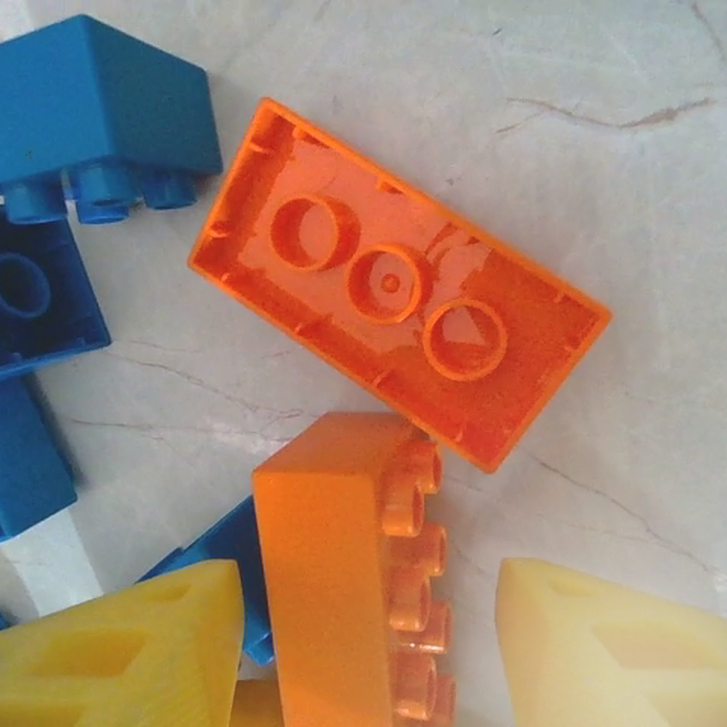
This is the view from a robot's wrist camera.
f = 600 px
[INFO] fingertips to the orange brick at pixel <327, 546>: 1.2 centimetres
